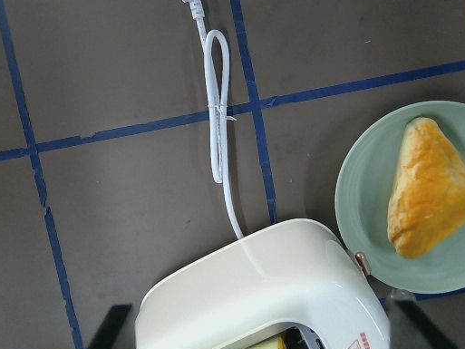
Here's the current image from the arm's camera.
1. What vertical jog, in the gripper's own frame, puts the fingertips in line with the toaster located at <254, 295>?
down by 5.9 centimeters
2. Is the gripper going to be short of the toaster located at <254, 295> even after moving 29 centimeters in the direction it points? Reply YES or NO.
NO
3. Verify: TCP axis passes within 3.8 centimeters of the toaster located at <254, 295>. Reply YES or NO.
NO
